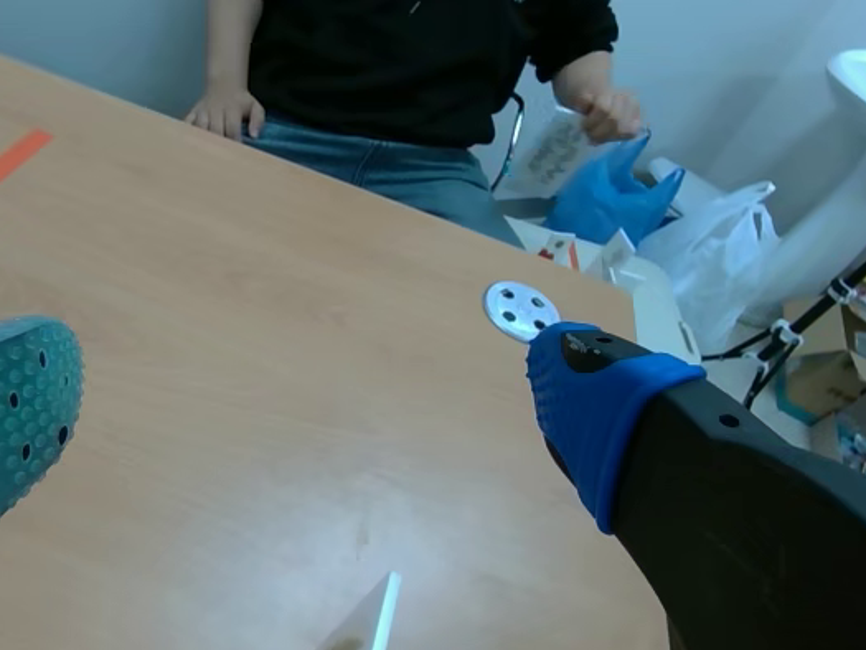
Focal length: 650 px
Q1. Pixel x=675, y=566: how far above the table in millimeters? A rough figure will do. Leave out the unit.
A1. 303

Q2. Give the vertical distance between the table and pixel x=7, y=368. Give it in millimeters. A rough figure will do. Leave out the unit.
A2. 284

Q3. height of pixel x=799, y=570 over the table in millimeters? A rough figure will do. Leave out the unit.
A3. 323

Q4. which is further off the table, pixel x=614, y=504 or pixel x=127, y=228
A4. pixel x=614, y=504

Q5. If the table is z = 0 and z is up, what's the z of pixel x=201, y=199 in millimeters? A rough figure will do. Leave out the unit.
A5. 0

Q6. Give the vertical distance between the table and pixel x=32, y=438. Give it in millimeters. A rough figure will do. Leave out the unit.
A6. 270

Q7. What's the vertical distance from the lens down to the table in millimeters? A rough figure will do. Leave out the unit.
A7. 374

